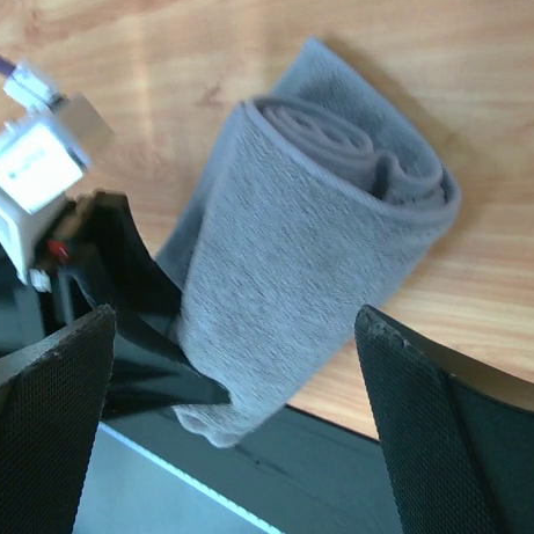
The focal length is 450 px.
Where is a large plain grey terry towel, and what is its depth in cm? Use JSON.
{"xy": [322, 198], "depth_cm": 17.1}
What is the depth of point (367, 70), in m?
0.206
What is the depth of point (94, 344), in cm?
12.6
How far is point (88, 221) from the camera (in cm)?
22.5
